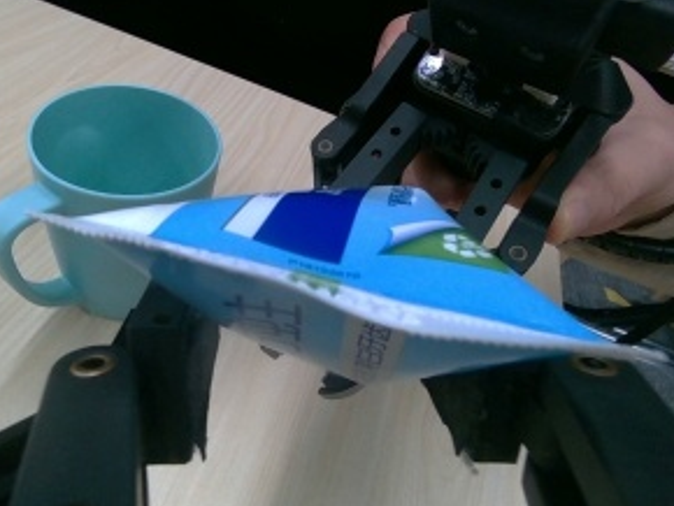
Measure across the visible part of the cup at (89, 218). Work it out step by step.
True span: about 12.3 cm
Edge pixels: (45, 306), (156, 89)
Span in the image = sqrt((156 - 45)^2 + (306 - 89)^2) = 244 px
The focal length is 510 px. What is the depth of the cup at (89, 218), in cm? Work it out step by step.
Depth = focal length * true span / span in the image = 510 * 12.3 / 244 = 25.7 cm
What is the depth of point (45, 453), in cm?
5.6
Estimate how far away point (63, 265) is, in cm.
25.1
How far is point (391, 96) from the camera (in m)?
0.181
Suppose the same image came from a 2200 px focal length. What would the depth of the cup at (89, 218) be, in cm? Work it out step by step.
Depth = focal length * true span / span in the image = 2200 * 12.3 / 244 = 110.9 cm
